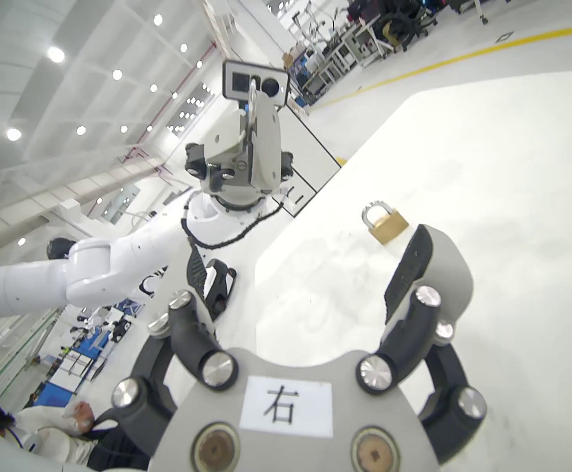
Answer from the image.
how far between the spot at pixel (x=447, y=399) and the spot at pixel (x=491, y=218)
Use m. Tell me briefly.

Best guess: 0.2 metres.

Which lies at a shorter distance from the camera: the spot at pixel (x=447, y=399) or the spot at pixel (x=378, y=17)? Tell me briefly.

The spot at pixel (x=447, y=399), it seems.

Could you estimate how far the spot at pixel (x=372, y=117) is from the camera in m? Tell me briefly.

Maybe 2.4 metres.

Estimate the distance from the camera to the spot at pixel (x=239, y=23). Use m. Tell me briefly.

Depth: 3.9 metres.

